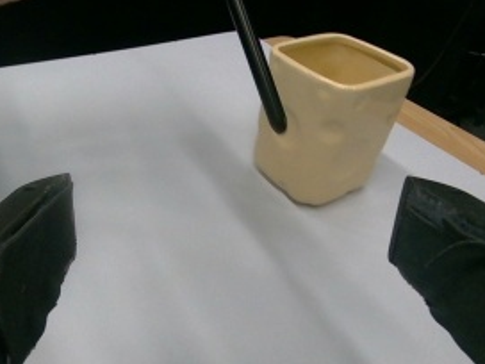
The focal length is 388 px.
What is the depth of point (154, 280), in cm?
25.9
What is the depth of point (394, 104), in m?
0.27
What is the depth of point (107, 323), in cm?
23.5
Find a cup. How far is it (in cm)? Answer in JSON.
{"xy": [332, 116], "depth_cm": 25.3}
